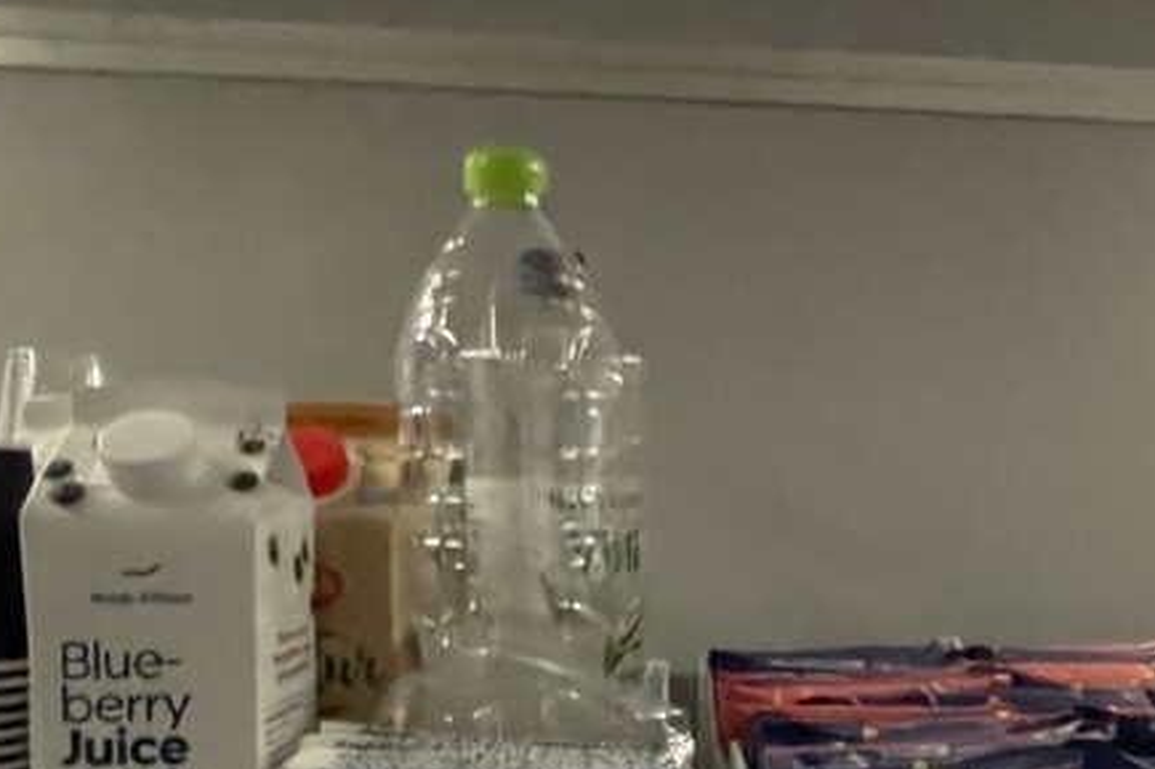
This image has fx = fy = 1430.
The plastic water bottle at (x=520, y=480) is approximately 97 mm in width.
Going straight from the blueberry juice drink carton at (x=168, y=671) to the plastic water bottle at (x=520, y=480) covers 198 mm.
